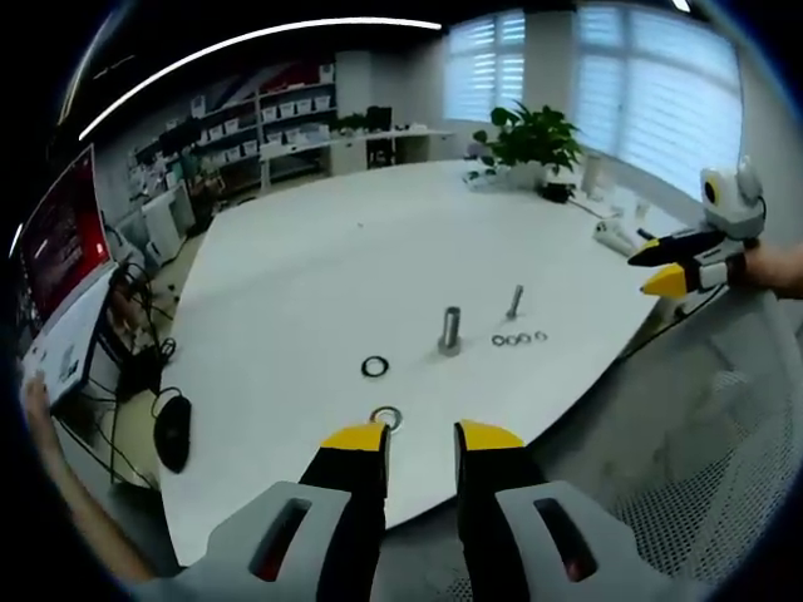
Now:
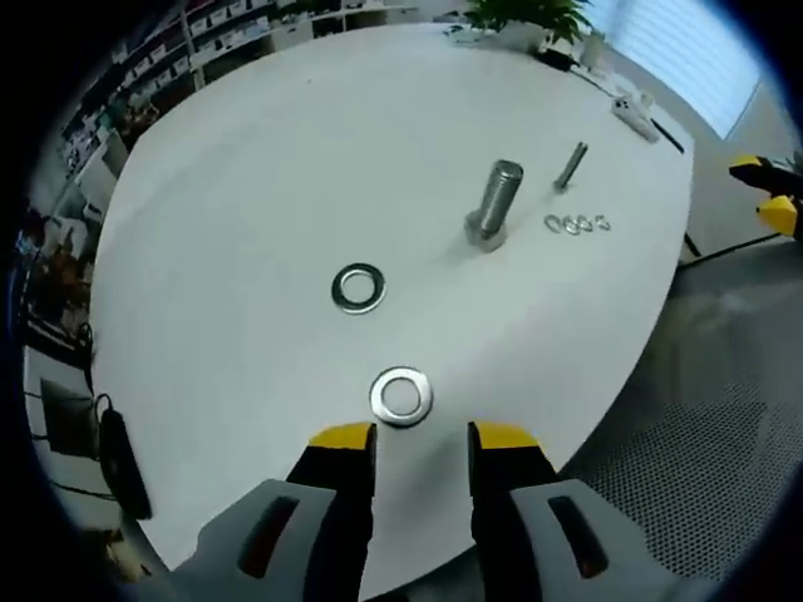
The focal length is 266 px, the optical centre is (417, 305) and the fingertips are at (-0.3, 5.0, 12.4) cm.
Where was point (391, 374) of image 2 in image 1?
[384, 410]
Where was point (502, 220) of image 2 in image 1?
[455, 340]
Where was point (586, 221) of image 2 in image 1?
[526, 336]
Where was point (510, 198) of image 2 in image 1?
[456, 328]
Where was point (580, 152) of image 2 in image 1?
[517, 293]
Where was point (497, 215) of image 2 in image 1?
[451, 338]
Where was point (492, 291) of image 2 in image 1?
[447, 378]
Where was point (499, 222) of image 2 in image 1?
[454, 341]
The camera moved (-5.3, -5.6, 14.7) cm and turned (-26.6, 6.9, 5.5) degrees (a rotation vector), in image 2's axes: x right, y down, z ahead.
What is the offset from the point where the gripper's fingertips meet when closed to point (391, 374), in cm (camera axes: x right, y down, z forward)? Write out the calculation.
In image 1: (384, 410)
Lens distortion: too large to triangulate
Depth by eye ≈ 15.3 cm
Right of the camera = (x - centre x) * depth / focal length = (391 - 417) * 15.3 / 266 = -1.5 cm
Down from the camera = (y - centre y) * depth / focal length = (374 - 305) * 15.3 / 266 = 4.0 cm
Offset = (right, down, depth) - fingertips = (-1.5, 4.0, 15.3) - (-0.3, 5.0, 12.4) = (-1.2, -1.0, 2.9) cm
If I closed now, would that point be between the fingertips? no
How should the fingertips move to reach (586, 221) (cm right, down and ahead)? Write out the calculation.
In image 1: (526, 336)
Lens distortion: too large to triangulate
Depth by eye ≈ 20.9 cm
Right of the camera ≈ 16.3 cm
Down from the camera ≈ -8.1 cm
Offset = (right, down, depth) - fingertips = (16.3, -8.1, 20.9) - (-0.3, 5.0, 12.4) = (16.6, -13.1, 8.5) cm
If I closed now, would that point be between the fingertips? no
